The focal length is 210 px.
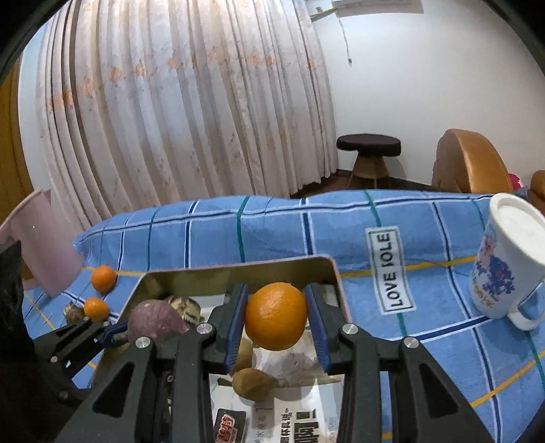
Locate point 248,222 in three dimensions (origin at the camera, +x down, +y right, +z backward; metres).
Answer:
(-0.014, -0.029, -0.234)

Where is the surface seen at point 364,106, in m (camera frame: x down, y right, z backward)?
(-1.364, 0.955, -1.780)

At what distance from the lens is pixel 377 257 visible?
19.2cm

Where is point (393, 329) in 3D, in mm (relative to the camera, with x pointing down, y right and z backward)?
(82, 103, -148)

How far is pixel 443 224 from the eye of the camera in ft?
0.59

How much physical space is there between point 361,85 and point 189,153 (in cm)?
188.0

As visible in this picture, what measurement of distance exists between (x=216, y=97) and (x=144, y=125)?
1.508 ft

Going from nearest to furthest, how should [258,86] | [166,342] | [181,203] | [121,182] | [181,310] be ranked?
[166,342], [181,310], [181,203], [121,182], [258,86]

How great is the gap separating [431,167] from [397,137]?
488mm

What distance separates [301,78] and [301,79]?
0.01 meters

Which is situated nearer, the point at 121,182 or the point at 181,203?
the point at 181,203

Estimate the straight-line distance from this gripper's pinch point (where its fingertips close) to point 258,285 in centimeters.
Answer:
7.7

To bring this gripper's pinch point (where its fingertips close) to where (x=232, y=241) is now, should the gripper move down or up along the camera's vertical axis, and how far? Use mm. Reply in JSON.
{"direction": "up", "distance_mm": 29}

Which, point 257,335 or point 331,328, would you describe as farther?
point 257,335

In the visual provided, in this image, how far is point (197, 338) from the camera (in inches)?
2.73

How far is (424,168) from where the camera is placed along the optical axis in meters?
1.75

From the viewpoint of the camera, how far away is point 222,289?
0.21m

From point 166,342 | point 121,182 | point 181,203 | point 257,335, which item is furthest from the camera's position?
point 121,182

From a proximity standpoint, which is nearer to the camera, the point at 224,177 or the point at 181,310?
the point at 181,310

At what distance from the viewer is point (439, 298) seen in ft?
0.51

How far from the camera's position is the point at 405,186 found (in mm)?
1877

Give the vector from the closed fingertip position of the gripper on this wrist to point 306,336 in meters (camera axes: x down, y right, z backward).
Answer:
(0.050, 0.026, -0.033)

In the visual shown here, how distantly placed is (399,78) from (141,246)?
2.40 m

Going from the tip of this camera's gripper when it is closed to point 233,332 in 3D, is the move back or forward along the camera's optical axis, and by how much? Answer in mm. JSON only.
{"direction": "back", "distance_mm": 50}

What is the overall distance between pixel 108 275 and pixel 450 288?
45.4 cm

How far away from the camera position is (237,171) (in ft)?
4.22

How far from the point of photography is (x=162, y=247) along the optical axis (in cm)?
26.6
